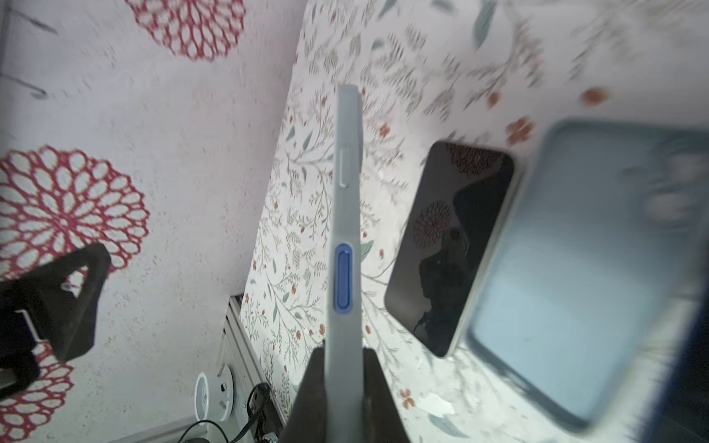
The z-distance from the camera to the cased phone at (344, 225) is 3.6 inches.
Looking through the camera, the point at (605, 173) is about 6.0 inches away.
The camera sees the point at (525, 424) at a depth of 6.7 inches.
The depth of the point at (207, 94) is 18.2 inches.
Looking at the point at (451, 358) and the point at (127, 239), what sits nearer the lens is the point at (451, 358).
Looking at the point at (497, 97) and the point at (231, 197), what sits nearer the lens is the point at (497, 97).
